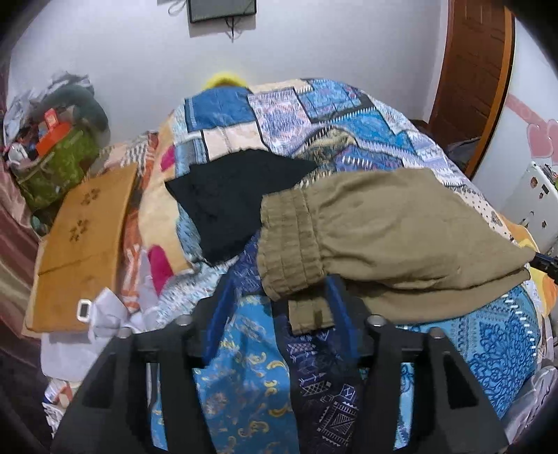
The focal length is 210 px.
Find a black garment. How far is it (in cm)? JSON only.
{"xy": [230, 195], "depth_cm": 40.4}
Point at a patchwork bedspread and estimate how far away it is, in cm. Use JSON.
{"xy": [314, 115], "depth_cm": 61.6}
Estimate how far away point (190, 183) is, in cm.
42.2
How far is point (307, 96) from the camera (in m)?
0.63
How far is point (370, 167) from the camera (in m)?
0.35
